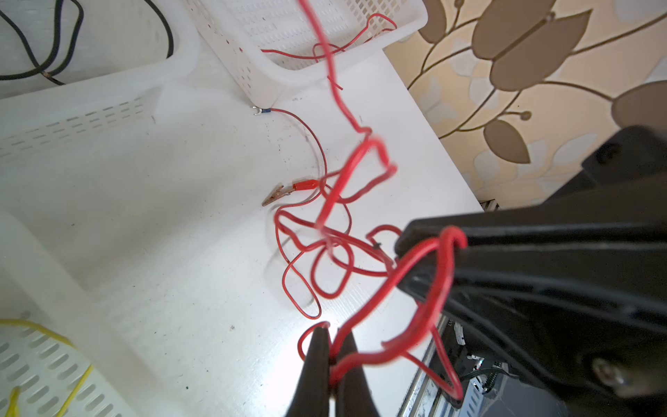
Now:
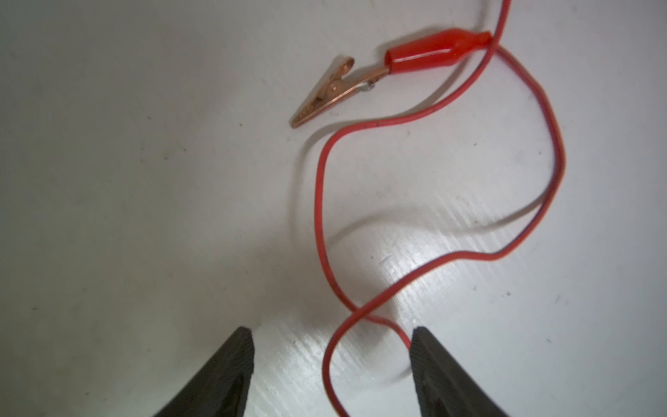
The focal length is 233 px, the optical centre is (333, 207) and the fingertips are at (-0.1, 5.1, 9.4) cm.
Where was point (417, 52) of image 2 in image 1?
[303, 185]
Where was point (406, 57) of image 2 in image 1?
[299, 186]
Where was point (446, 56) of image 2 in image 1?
[312, 186]
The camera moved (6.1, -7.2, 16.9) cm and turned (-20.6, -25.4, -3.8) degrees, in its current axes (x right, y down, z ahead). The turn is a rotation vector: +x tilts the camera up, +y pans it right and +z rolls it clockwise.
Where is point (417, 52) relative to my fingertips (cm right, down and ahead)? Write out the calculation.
Same point in image 1: (303, 185)
Lens distortion: small, but non-square pixels can throw off triangulation
Estimated depth ≈ 9.1 cm
Right of the camera ≈ 3.3 cm
Down from the camera ≈ -5.7 cm
From the fingertips = (right, down, depth) − fingertips = (3.3, -5.7, 9.1) − (-0.1, 5.1, 9.4) = (3.4, -10.8, -0.3) cm
Would closing now pinch that exact spot? no
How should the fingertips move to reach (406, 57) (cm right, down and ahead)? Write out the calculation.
Same point in image 1: (299, 186)
Lens distortion: small, but non-square pixels can throw off triangulation
Estimated depth ≈ 9.2 cm
Right of the camera ≈ 2.9 cm
Down from the camera ≈ -5.5 cm
From the fingertips = (right, down, depth) − fingertips = (2.9, -5.5, 9.2) − (-0.1, 5.1, 9.4) = (3.0, -10.6, -0.2) cm
Would closing now pinch that exact spot? no
